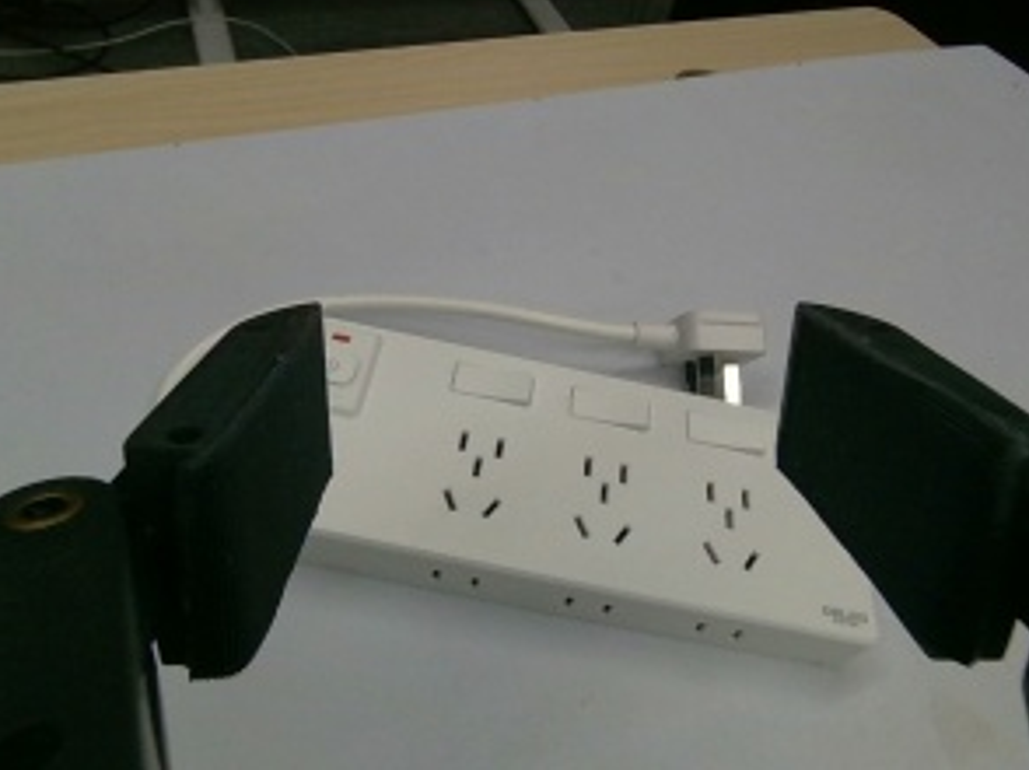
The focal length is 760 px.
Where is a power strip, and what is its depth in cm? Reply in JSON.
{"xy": [561, 491], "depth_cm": 25.7}
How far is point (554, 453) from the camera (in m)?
0.27
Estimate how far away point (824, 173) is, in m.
0.44
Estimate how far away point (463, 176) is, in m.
0.39
